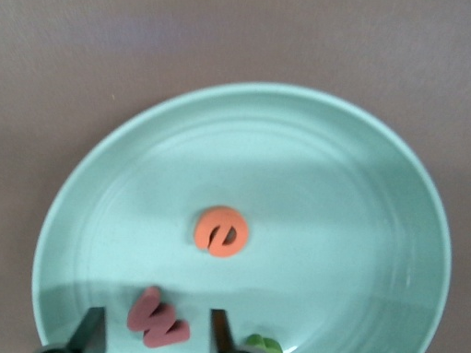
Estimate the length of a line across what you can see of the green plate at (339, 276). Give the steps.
Actual size: about 19.0 cm
Edge pixels: (34, 264), (448, 233)
Size in pixels = sqrt((448 - 34)^2 + (264 - 233)^2) = 415 px
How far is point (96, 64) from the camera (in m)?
0.163
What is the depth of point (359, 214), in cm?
17.8
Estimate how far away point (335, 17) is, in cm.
16.1
